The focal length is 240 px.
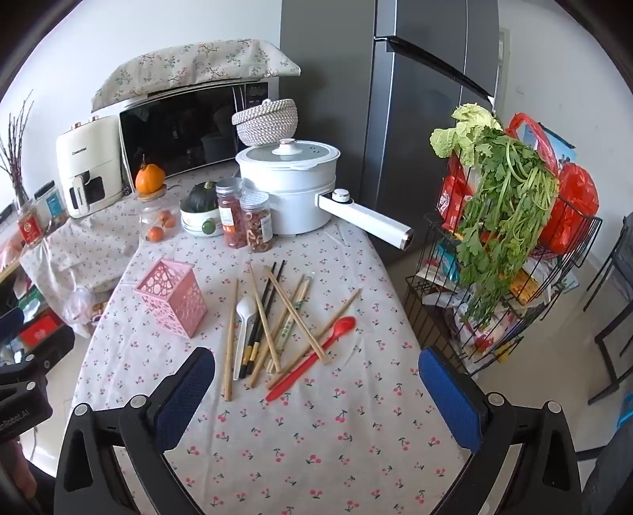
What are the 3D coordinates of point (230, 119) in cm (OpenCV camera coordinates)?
(-25.8, -46.4, 56.6)

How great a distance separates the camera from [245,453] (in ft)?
0.741

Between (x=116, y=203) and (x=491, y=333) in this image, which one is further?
(x=116, y=203)

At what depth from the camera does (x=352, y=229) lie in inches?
22.86

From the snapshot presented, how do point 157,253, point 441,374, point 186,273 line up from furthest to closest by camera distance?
point 157,253 → point 186,273 → point 441,374

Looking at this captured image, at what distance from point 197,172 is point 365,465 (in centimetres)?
81.7

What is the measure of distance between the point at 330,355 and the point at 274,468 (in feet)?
0.581

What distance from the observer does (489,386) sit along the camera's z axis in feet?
1.925

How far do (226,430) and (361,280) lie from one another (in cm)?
34.1

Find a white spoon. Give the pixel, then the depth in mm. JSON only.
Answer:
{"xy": [244, 313], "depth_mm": 376}

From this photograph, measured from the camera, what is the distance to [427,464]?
0.209 metres

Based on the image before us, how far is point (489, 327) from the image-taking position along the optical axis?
0.367m

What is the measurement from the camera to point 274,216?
0.494 m

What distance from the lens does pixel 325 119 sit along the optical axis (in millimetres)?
680

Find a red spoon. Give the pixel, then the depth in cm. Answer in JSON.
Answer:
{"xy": [343, 325], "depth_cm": 37.2}

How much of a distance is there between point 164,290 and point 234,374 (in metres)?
0.187

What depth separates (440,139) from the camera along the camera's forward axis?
311 mm

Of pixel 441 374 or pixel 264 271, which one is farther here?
pixel 264 271

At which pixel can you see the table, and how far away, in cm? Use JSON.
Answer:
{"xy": [317, 456], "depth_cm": 22.7}

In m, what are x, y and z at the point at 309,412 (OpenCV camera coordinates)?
(-0.011, 0.167, 0.274)
